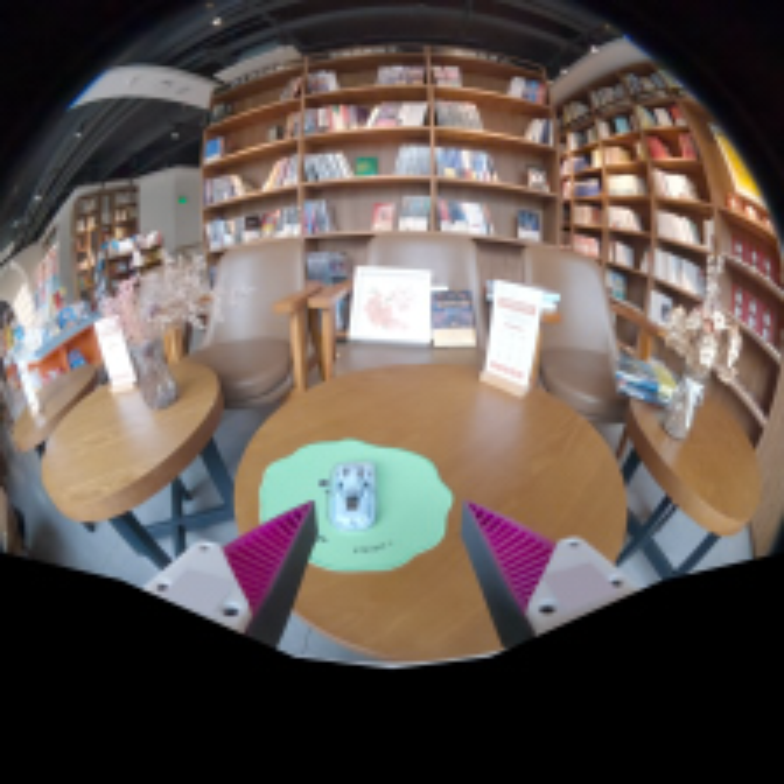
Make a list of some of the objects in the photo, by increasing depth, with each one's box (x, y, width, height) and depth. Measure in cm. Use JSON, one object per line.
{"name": "light blue toy car", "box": [329, 462, 45, 70], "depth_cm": 36.3}
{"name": "green placemat", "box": [259, 441, 193, 129], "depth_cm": 37.5}
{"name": "round wooden side table", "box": [234, 364, 392, 298], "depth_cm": 43.0}
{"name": "glass vase", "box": [130, 336, 48, 74], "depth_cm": 51.6}
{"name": "white sign stand", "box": [480, 280, 62, 116], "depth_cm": 55.0}
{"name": "brown leather chair", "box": [189, 238, 129, 172], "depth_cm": 107.8}
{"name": "brown leather chair", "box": [525, 245, 101, 179], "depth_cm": 108.7}
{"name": "dark book", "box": [430, 290, 46, 56], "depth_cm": 110.2}
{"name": "white framed picture", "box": [350, 266, 80, 77], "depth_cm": 111.9}
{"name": "brown leather chair", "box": [312, 231, 174, 147], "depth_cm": 113.7}
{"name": "dark book", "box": [518, 210, 24, 32], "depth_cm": 176.3}

